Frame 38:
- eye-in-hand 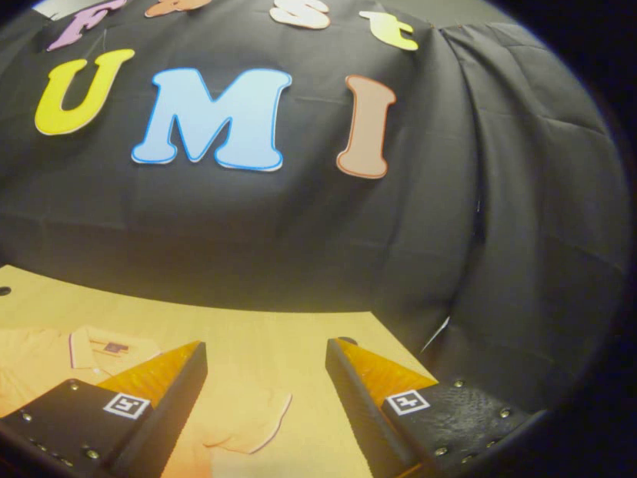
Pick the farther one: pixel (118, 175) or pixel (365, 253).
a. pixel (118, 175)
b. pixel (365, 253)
b. pixel (365, 253)
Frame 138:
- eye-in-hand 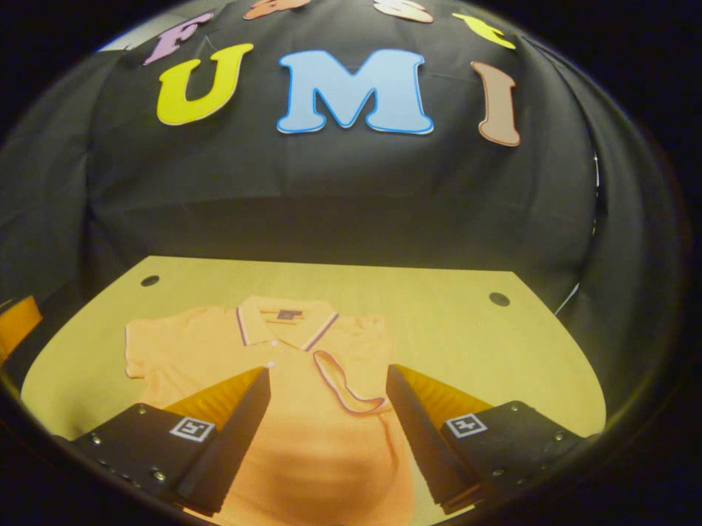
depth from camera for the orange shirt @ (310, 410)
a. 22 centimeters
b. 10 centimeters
a. 22 centimeters
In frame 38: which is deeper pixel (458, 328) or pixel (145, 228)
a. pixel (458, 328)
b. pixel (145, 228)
a. pixel (458, 328)
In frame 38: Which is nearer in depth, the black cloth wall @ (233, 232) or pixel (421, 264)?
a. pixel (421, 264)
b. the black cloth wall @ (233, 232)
b. the black cloth wall @ (233, 232)
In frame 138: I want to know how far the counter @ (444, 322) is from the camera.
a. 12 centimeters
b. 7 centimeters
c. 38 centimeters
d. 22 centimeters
c. 38 centimeters
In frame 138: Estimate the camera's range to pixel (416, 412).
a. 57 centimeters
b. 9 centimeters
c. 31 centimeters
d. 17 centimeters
b. 9 centimeters
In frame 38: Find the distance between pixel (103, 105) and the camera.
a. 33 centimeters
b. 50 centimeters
a. 33 centimeters
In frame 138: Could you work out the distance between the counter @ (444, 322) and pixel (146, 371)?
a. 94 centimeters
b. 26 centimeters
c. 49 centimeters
c. 49 centimeters
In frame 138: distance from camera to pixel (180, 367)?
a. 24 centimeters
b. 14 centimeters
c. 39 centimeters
a. 24 centimeters
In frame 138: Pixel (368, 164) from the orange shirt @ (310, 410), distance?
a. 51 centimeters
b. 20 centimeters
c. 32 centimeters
a. 51 centimeters
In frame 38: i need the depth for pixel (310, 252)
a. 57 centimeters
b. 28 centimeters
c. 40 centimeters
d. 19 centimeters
a. 57 centimeters
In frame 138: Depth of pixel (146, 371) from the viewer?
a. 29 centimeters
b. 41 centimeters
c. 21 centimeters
c. 21 centimeters
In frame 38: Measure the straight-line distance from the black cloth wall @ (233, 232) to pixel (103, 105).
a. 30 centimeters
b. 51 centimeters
b. 51 centimeters
